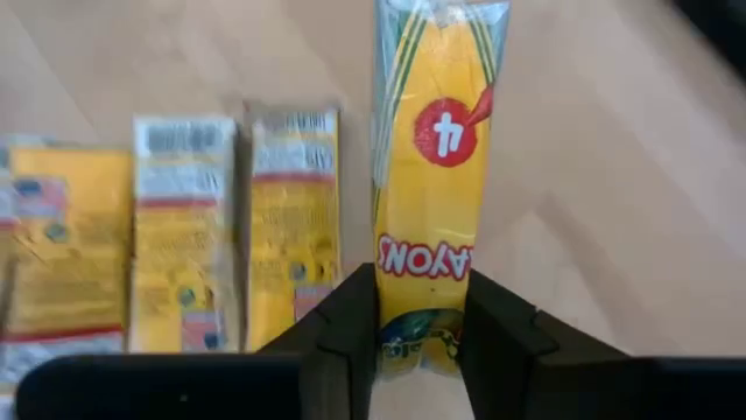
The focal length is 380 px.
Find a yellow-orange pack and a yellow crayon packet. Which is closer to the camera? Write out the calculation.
Yellow-orange pack: at (441, 36), depth ≈ 6.8 cm
Yellow crayon packet: at (294, 182), depth ≈ 13.3 cm
Comparison: 6.8 < 13.3
Answer: yellow-orange pack
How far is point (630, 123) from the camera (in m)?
0.169
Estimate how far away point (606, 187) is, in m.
0.163
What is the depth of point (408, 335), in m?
0.085
